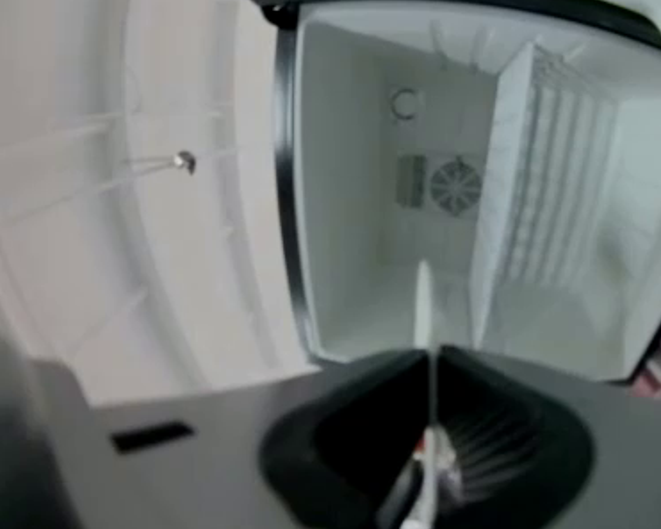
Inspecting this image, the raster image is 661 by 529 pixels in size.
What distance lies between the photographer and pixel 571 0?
2.47 inches

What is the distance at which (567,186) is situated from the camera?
292 millimetres

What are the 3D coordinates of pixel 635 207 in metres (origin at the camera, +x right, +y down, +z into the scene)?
(0.374, -0.059, 0.187)

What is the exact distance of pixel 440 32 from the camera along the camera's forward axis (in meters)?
0.164

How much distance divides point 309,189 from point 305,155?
33mm

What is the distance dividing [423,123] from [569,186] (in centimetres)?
25.9

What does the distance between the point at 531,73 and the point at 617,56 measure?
8.4cm

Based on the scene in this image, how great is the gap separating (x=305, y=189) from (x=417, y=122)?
0.227 m

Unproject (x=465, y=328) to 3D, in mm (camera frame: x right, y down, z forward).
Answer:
(181, 96, 340)

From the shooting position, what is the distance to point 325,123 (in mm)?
248

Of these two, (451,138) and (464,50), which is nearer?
(464,50)

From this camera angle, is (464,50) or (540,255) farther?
(540,255)

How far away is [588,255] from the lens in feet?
0.999

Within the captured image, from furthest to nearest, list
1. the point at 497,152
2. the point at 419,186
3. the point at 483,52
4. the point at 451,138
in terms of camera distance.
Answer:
the point at 419,186, the point at 451,138, the point at 497,152, the point at 483,52

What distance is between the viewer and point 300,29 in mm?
182

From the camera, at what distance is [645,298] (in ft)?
0.566

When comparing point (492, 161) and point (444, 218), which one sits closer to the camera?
point (492, 161)

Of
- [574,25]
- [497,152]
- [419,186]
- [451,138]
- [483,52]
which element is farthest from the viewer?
[419,186]

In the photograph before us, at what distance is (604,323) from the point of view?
25.1cm

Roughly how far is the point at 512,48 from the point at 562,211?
0.290 m

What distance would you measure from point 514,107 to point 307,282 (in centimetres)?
28.2

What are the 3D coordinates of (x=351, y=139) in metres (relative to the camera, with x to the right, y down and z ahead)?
(0.019, -0.148, 0.304)

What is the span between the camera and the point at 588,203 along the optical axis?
285 millimetres
